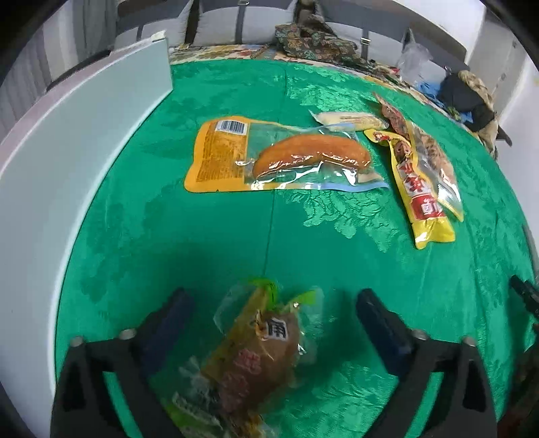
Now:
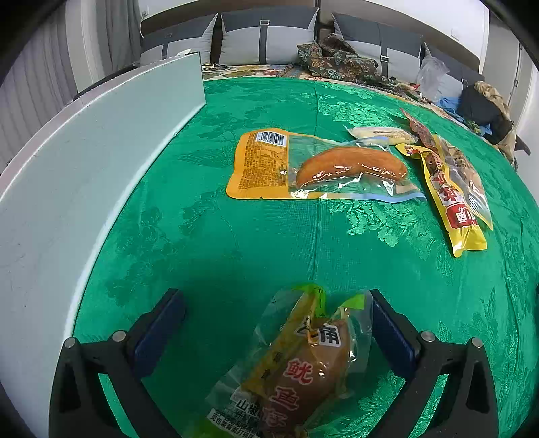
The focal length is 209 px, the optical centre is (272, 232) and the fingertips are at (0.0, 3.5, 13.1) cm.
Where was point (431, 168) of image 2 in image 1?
[399, 156]
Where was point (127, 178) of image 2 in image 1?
[94, 171]
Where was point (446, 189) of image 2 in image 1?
[413, 179]
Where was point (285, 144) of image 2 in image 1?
[245, 132]
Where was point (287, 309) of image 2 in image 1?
[241, 303]
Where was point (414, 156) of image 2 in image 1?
[382, 143]
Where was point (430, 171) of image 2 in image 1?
[398, 159]
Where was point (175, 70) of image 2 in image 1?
[143, 57]
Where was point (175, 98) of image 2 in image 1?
[140, 88]
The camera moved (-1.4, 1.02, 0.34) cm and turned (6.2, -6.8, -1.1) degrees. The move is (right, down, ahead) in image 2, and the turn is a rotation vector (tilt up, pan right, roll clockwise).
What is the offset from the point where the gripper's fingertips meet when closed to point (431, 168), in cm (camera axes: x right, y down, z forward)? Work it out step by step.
Same point in image 1: (399, 156)
Lens distortion: too large to triangulate
Depth ≈ 16.9 cm
Right of the camera ≈ 17.2 cm
Down from the camera ≈ -6.9 cm
From the fingertips = (right, down, depth) - fingertips = (17.2, -6.9, 16.9) - (0.0, 3.5, 13.1) = (17.2, -10.4, 3.8) cm
Between the fingers? no
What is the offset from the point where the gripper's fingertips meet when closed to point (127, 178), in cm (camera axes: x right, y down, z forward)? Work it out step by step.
Same point in image 1: (94, 171)
Lens distortion: too large to triangulate
Depth ≈ 15.4 cm
Right of the camera ≈ -13.4 cm
Down from the camera ≈ -5.0 cm
From the fingertips = (right, down, depth) - fingertips = (-13.4, -5.0, 15.4) - (0.0, 3.5, 13.1) = (-13.4, -8.5, 2.3) cm
Between the fingers? no
